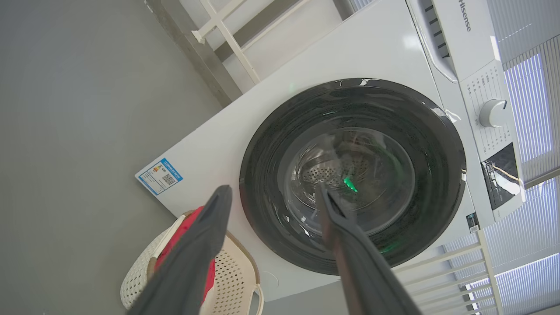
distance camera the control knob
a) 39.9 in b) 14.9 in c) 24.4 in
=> b
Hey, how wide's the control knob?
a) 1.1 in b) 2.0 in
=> b
